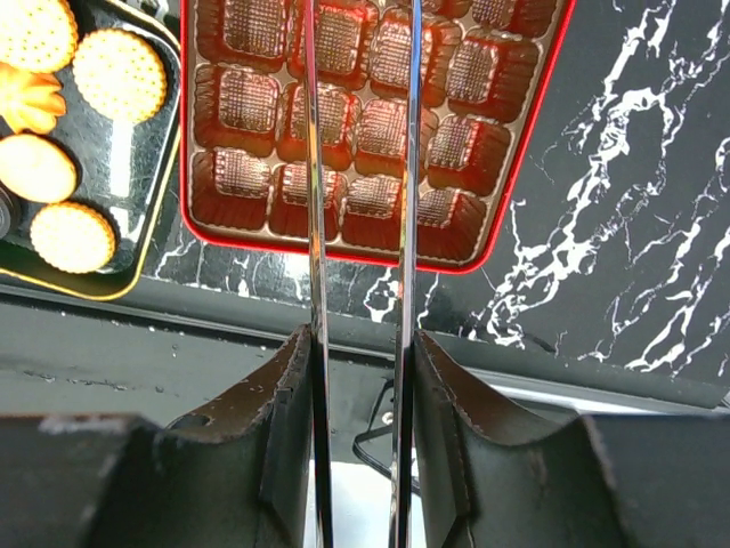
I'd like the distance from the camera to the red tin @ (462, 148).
11.3 in

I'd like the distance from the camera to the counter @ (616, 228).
13.4 in

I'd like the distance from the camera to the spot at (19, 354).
13.2 in

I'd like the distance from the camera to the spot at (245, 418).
3.0 in

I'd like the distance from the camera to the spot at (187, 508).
1.7 in

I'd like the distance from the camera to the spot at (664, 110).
11.8 in

